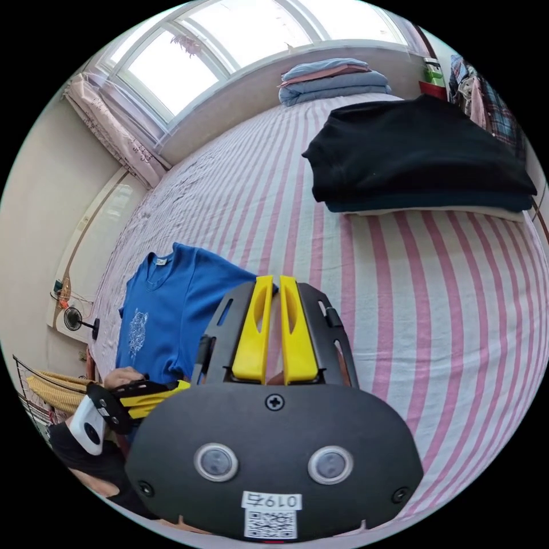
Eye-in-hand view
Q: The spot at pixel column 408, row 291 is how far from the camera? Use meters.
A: Roughly 0.161 m.
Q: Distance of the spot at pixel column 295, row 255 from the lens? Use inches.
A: Roughly 10.4 in.
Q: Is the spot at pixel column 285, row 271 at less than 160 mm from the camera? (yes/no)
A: No.
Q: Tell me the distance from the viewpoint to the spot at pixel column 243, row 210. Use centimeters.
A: Roughly 39.4 cm.
